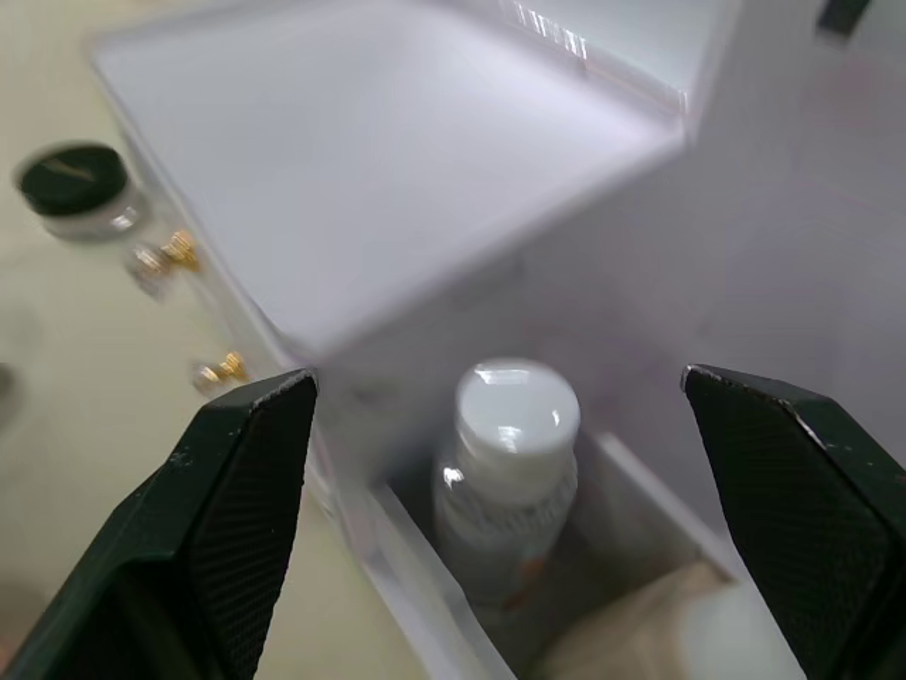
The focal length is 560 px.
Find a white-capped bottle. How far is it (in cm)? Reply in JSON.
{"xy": [507, 473], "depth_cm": 10.5}
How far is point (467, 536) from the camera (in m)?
0.121
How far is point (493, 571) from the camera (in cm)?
12.8
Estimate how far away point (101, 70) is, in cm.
17.4
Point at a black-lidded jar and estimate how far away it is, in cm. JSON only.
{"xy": [74, 187], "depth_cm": 28.8}
